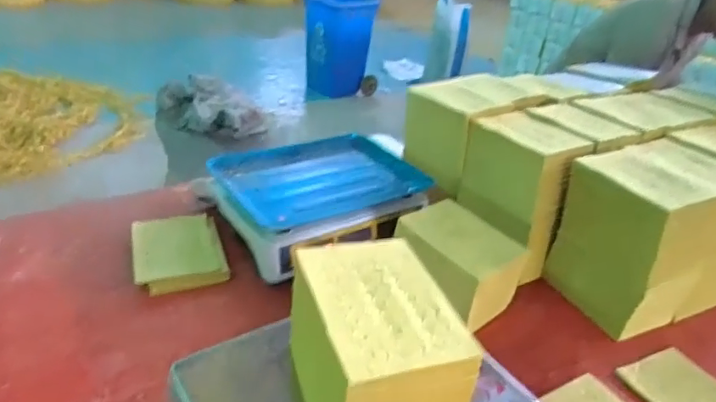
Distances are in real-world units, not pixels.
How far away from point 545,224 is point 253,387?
1.662 ft

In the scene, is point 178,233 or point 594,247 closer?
point 594,247

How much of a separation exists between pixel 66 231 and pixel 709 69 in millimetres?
2298

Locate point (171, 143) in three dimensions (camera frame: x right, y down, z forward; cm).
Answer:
(-68.6, -21.1, 193.0)

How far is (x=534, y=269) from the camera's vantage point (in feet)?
2.732

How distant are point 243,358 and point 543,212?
49.6cm

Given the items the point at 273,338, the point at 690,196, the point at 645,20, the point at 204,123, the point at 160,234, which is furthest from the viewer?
the point at 204,123

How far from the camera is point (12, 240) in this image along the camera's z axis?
2.683ft

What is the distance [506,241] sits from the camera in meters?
0.730

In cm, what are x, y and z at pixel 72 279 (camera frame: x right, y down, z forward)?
(-40.9, 11.2, 75.0)

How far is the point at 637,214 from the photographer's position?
2.196 ft

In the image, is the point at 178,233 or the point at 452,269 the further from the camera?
the point at 178,233

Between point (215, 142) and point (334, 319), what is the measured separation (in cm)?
153.7

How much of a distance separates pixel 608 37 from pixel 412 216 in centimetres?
114.5

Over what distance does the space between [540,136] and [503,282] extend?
243 mm

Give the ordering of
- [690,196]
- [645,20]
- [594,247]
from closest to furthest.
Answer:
1. [690,196]
2. [594,247]
3. [645,20]

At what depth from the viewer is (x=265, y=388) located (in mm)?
519

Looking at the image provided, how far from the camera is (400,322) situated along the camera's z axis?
0.436 meters

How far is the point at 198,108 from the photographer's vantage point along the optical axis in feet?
6.025

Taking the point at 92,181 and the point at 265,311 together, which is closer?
the point at 265,311

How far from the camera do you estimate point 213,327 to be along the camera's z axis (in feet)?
2.285

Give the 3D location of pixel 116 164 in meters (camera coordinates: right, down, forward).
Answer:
(-1.138, -0.170, 2.470)

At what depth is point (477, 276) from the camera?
2.235 ft
